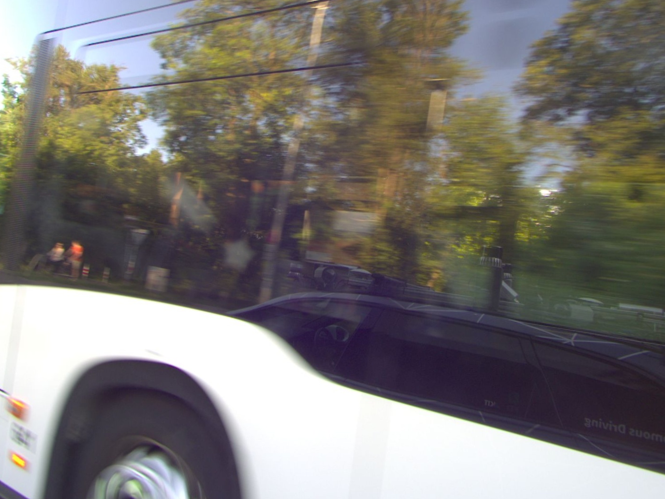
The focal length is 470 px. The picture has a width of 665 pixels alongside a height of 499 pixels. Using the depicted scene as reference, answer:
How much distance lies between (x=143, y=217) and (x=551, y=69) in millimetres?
1471

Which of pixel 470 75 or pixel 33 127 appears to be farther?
pixel 33 127

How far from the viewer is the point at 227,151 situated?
2.30 meters

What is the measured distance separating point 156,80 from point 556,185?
1.43m

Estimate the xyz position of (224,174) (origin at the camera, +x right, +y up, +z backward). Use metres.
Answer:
(-0.54, 0.35, -2.28)

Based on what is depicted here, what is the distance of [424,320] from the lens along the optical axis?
1.82m

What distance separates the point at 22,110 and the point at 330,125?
1749mm

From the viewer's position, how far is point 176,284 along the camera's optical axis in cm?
216

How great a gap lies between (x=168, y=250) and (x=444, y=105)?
1304 mm

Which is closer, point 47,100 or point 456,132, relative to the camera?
point 456,132

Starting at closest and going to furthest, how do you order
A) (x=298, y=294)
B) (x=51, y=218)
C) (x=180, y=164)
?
(x=298, y=294), (x=180, y=164), (x=51, y=218)

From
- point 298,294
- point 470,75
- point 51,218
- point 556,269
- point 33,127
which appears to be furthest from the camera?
point 51,218

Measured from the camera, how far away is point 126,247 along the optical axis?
5.85 feet

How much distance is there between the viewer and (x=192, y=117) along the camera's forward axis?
6.67ft

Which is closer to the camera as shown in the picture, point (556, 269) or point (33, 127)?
point (556, 269)

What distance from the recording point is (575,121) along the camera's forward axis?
1129 millimetres

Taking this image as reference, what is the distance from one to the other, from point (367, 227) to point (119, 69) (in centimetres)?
122

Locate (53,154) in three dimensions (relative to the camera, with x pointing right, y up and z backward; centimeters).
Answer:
(-190, 62, -304)

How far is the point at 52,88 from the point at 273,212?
2.35 m

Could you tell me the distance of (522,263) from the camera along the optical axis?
116 centimetres

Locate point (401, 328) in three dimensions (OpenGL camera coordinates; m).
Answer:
(0.42, -0.47, -2.94)

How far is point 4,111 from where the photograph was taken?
8.50 ft

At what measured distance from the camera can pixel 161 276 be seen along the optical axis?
2062 mm
